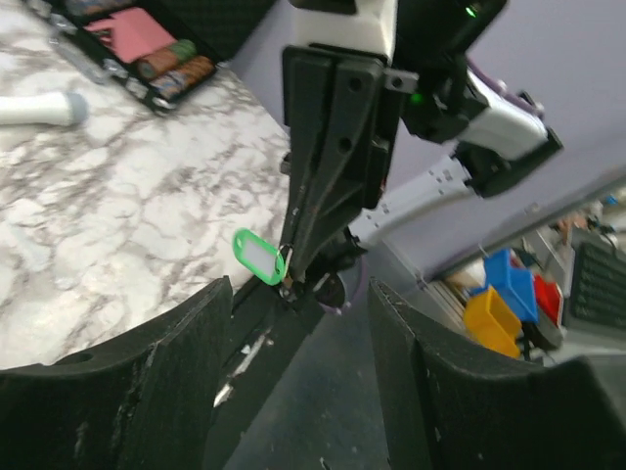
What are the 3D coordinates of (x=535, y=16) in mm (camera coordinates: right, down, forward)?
(371, -377, 639)

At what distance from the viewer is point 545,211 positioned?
0.762 m

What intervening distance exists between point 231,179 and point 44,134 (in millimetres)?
296

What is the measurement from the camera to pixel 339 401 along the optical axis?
2.099ft

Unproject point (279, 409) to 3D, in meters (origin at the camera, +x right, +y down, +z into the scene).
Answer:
(-0.054, 0.251, 0.563)

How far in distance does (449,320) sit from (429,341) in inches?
37.77

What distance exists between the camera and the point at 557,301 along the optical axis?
53.19 inches

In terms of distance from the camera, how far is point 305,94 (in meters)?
0.214

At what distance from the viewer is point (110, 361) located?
70 millimetres

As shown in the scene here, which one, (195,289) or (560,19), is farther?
(560,19)

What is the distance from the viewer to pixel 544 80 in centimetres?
67.7

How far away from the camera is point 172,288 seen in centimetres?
54.9

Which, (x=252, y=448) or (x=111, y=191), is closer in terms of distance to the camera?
(x=252, y=448)

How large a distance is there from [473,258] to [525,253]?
0.745 meters

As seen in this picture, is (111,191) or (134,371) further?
(111,191)

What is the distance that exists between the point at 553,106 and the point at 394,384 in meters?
0.772

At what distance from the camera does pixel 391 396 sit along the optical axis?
103mm

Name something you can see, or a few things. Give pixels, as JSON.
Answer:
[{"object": "keyring", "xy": [258, 257]}]
